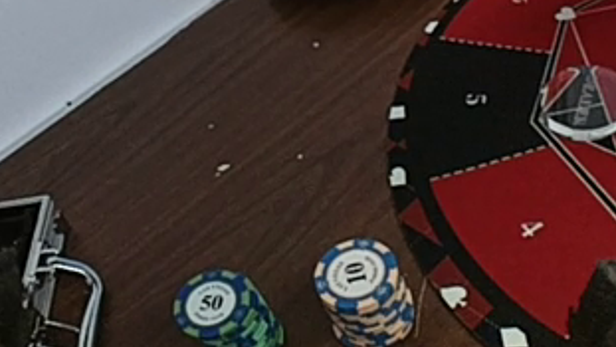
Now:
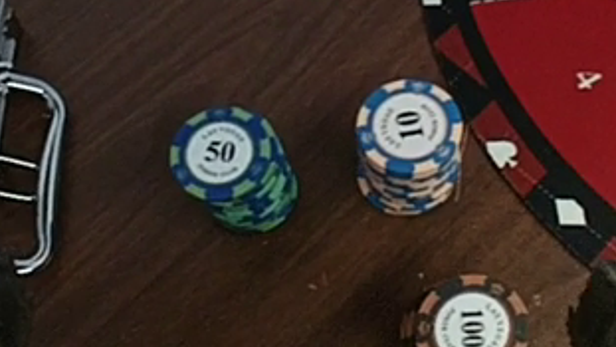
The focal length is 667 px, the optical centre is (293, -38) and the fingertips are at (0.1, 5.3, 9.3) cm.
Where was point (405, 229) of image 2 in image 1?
out of view
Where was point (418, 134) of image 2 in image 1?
[362, 279]
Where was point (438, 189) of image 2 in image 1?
[391, 325]
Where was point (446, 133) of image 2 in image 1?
[384, 277]
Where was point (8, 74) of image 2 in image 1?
[56, 258]
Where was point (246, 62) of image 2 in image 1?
[247, 243]
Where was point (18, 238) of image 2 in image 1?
out of view
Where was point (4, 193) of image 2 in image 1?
out of view
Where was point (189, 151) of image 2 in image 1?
[188, 304]
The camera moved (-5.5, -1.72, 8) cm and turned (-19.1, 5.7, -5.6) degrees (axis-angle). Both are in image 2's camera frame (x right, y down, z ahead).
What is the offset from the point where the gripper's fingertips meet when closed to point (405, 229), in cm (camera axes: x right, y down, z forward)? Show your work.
Match in image 1: out of view, so can't triangulate
Estimated depth ≈ 26.5 cm
Right of the camera ≈ 4.7 cm
Down from the camera ≈ 11.3 cm
From the fingertips = (right, down, depth) - fingertips = (4.7, 11.3, 26.5) - (0.1, 5.3, 9.3) = (4.6, 6.0, 17.2) cm
Would closing now pinch that exact spot? no
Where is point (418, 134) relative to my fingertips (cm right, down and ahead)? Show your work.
Match in image 1: (362, 279)
Lens distortion: significant, but it mostly cancels in the depth
Corrected for the turn = (362, 279) rotated by (19.1, -5.7, 5.6) degrees = (274, 37)
Parallax in x = 274 - 418 = -144 px
Pixels from centre = 274 - 293 = -19 px
Depth = (focal length × move right - pixels from centre × move ahead) / parallax = (667 × (-5.5) - (-19) × 8) / (-144) = (-3668.5 - (-152)) / (-144) = -3516.5 / (-144) = 24.4 cm
Right of the camera ≈ 4.7 cm
Down from the camera ≈ 6.5 cm
From the fingertips = (right, down, depth) - fingertips = (4.7, 6.5, 24.4) - (0.1, 5.3, 9.3) = (4.6, 1.2, 15.1) cm
Would closing now pinch that exact spot? no
